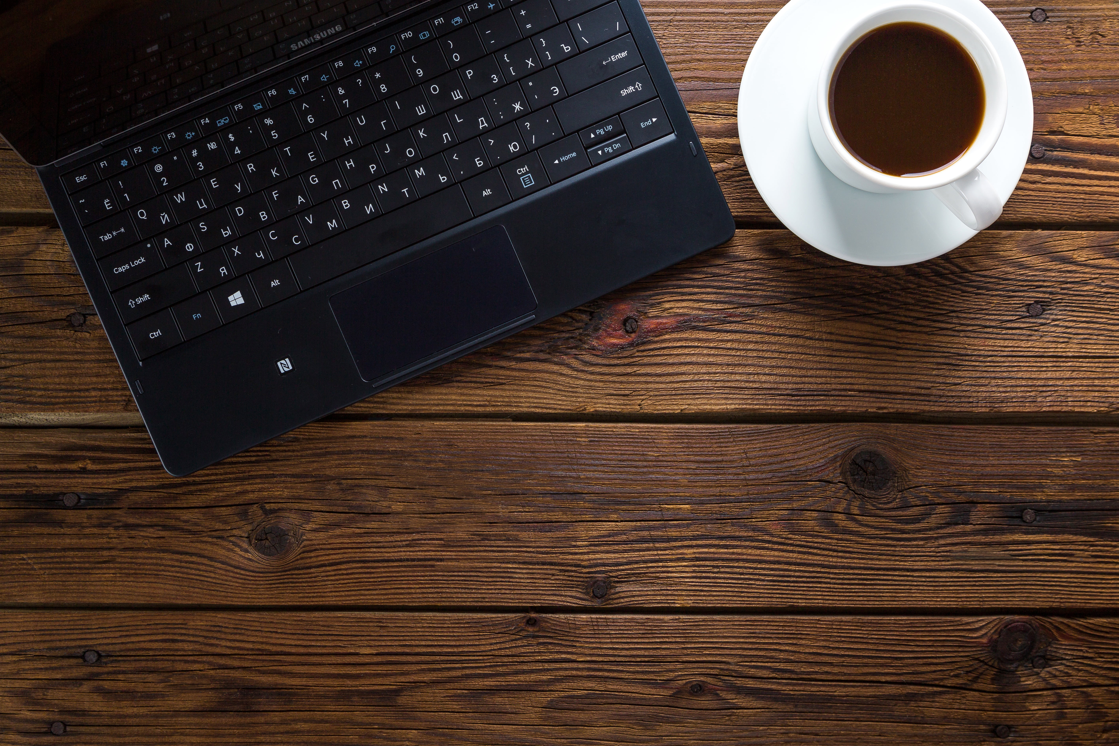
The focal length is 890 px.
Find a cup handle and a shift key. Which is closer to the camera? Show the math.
Cup handle: at (971, 200), depth ≈ 39.0 cm
Shift key: at (604, 100), depth ≈ 43.6 cm
Depths: 39.0 < 43.6
Closer to the camera: cup handle
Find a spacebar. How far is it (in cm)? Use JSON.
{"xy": [380, 237], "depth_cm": 43.7}
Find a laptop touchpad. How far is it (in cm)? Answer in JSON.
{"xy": [433, 304], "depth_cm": 44.3}
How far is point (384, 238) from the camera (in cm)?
43.7
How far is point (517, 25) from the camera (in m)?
0.434
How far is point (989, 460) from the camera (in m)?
0.473
